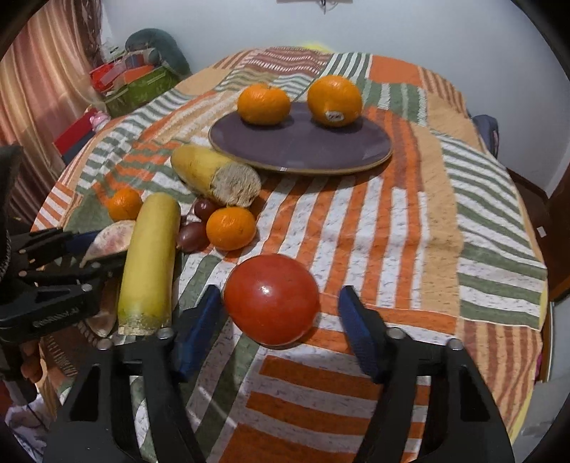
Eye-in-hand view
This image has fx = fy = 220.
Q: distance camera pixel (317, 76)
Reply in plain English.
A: Seen from the camera, pixel (317, 76) lies at a depth of 36.3cm.
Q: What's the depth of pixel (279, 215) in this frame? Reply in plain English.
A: From the lens, pixel (279, 215) is about 16.0cm away.
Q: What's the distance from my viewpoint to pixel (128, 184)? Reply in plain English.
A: Pixel (128, 184) has a depth from the camera of 21.0cm.
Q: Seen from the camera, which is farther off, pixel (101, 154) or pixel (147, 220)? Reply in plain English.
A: Of the two, pixel (101, 154) and pixel (147, 220), the farther is pixel (101, 154).
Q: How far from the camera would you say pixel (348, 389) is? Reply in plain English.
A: From where the picture was taken, pixel (348, 389) is about 9.3cm away.
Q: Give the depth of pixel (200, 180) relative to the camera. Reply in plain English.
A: The z-distance from the camera to pixel (200, 180) is 14.3cm.
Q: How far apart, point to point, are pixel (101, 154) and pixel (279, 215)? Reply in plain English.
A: The actual distance between pixel (101, 154) and pixel (279, 215) is close to 34.1cm.
